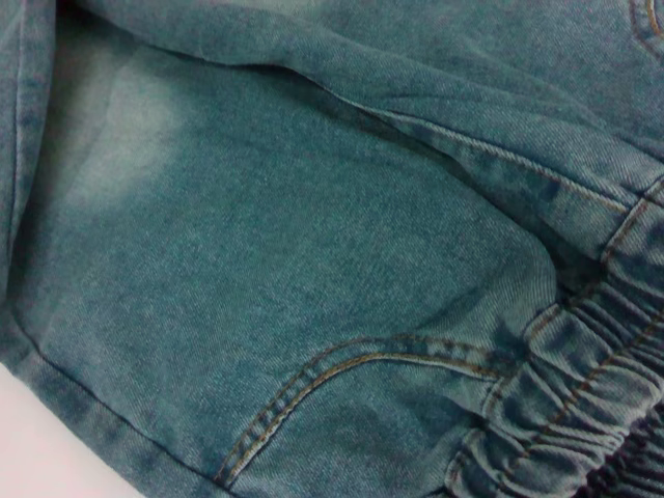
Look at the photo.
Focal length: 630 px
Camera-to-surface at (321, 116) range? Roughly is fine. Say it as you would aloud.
two hundred eighty-five millimetres

